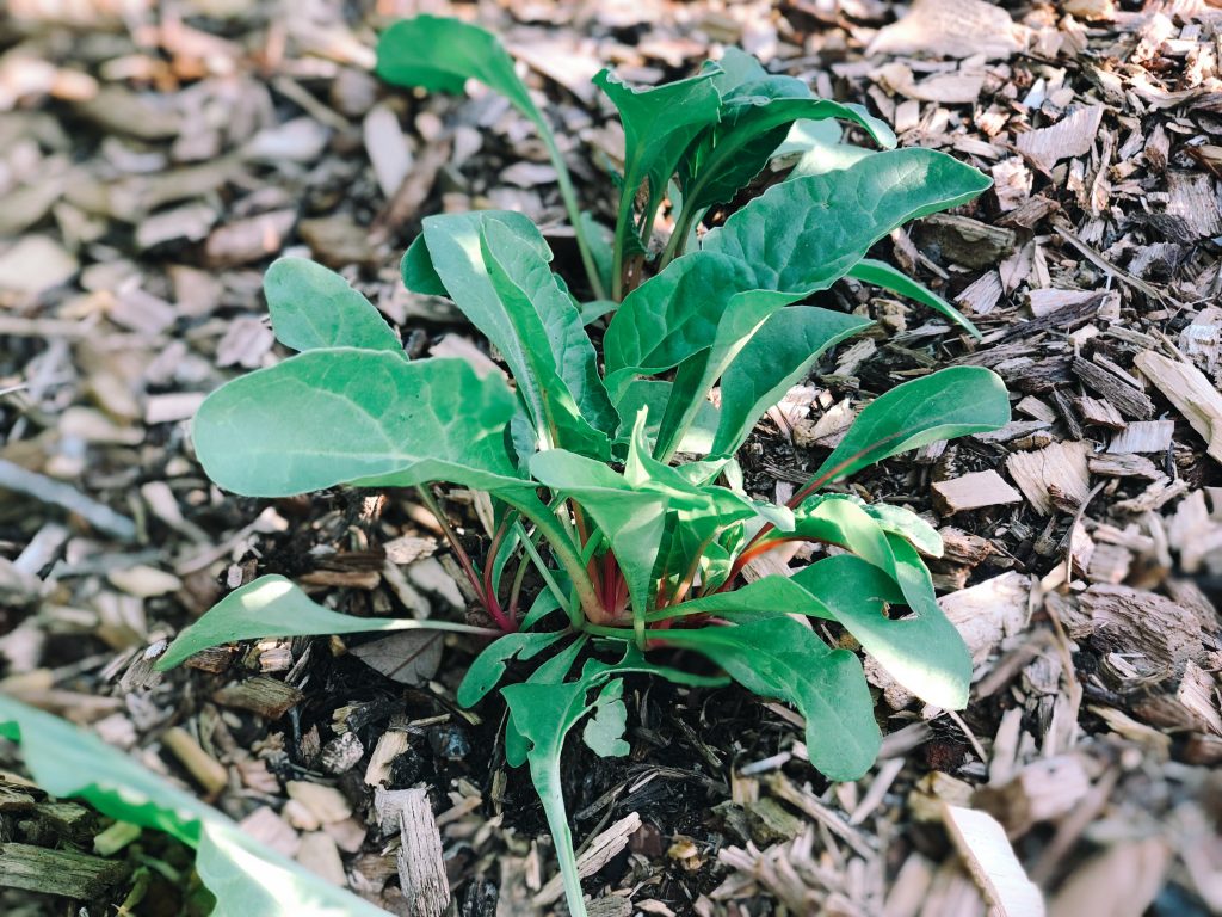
How much jaw opening does the pale wood chip at pixel (x=973, y=493) require (millimetres)? Number only. -> 11
how wide would u say the wood chip at pixel (x=259, y=696) is
Use millimetres. Number only. -> 12
Depth of the broad oval leaf at pixel (x=278, y=621) from the viewer (millimetres)? Number only. -> 426
The green leaf at pixel (x=357, y=425) and the pale wood chip at pixel (x=973, y=493): which of them is farther from the lens? -> pale wood chip
